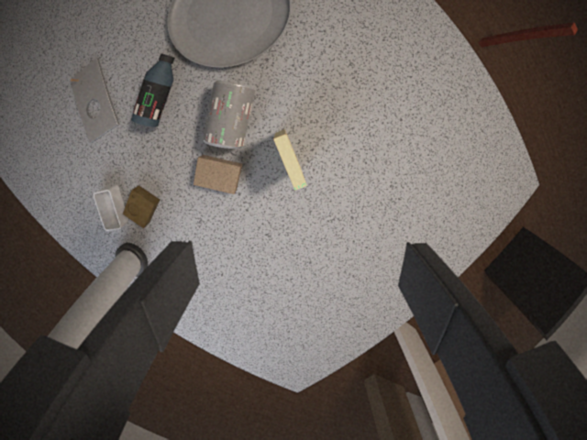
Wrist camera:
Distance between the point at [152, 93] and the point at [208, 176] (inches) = 7
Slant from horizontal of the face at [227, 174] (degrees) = 0
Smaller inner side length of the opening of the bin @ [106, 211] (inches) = 2
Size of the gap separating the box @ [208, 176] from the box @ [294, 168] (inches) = 3
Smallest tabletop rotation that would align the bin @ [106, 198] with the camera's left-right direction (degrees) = 84
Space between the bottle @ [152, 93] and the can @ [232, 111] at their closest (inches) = 3
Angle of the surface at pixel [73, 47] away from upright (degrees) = 90
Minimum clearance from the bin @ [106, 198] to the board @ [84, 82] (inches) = 4
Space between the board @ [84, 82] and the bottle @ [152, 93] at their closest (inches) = 2
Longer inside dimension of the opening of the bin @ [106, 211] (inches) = 3
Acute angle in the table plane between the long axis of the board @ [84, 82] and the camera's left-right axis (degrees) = 72
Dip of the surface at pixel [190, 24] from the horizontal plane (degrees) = 2
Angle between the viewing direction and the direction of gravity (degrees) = 23
